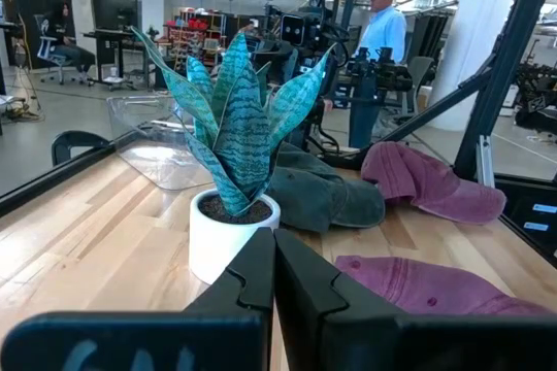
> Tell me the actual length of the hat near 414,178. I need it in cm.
Approximately 25.0cm.
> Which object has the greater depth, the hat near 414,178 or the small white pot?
The hat.
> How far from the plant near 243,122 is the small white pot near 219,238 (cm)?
Approximately 12.0cm.
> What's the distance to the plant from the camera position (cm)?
Approximately 30.0cm.
